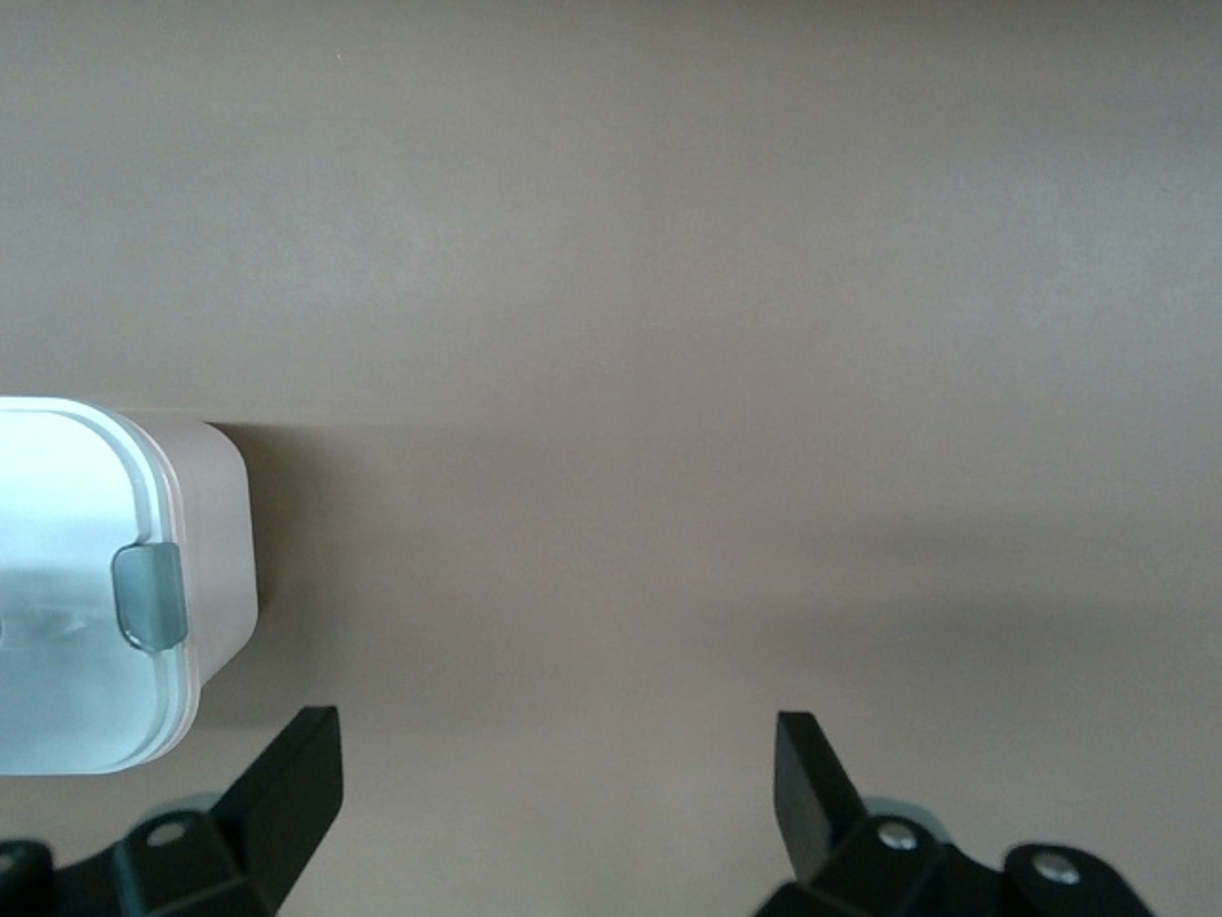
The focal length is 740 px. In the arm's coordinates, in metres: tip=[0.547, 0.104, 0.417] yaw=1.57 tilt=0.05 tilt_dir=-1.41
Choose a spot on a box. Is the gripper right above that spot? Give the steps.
Box: pixel (77, 612)
Where the gripper would land: (621, 471)
Error right in the picture ≈ -0.317 m
Error up in the picture ≈ -0.057 m
Picture right, in the arm's axes = (cos(yaw), sin(yaw)) = (cos(1.57), sin(1.57)) = (0.001, 1.000)
Picture up, in the arm's axes = (-sin(yaw), cos(yaw)) = (-1.000, 0.001)
Move = error right × picture right + error up × picture up = -0.317 × (0.001, 1.000) + (-0.057) × (-1.000, 0.001) = (0.057, -0.317) m
New position = tip + move = (0.547, 0.104) + (0.057, -0.317) = (0.604, -0.213) m
Distance to move = √(0.057² + (-0.317)²) = 0.322 m
Lined up (within 0.02 m)? 0.322 ≥ 0.02, so no
